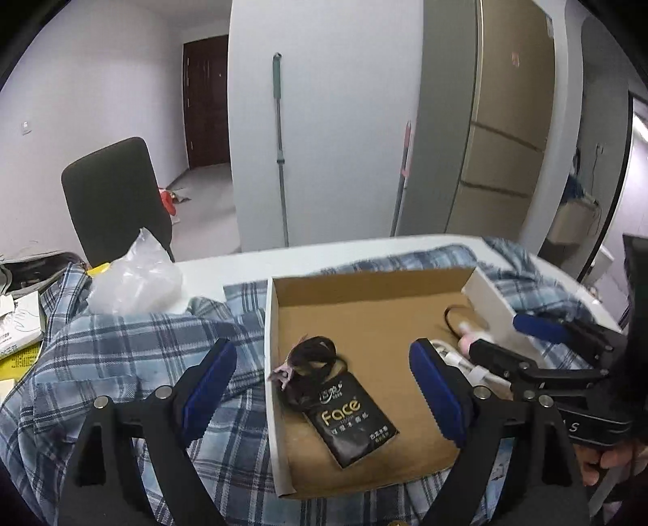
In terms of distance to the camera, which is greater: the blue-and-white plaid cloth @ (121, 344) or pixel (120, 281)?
pixel (120, 281)
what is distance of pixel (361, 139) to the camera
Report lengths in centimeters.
112.2
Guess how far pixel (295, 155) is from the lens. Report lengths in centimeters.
113.1
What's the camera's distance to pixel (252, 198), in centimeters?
123.7
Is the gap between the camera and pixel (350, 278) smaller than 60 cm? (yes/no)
Yes
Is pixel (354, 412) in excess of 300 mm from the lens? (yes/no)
No
